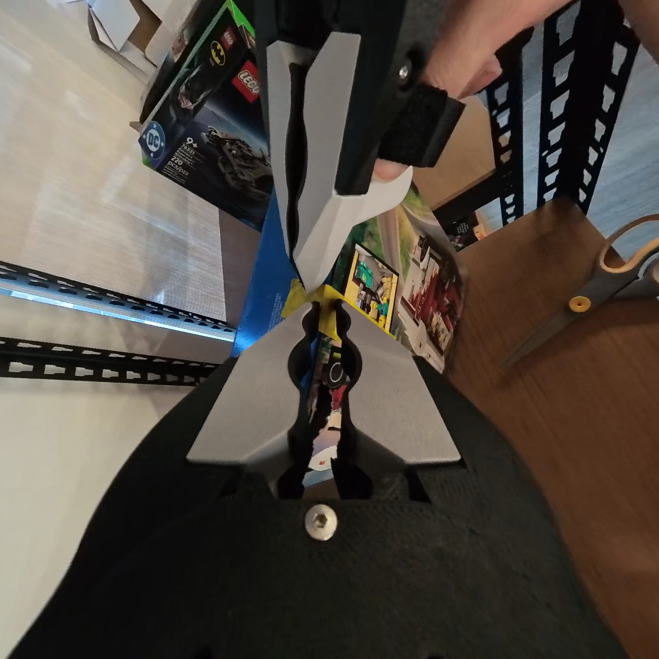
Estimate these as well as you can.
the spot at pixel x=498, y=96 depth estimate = 28.2 centimeters.
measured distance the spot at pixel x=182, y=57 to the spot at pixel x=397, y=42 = 52.1 centimeters.
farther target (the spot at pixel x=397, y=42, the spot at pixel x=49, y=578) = The spot at pixel x=49, y=578.
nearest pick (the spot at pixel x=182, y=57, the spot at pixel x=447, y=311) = The spot at pixel x=447, y=311.
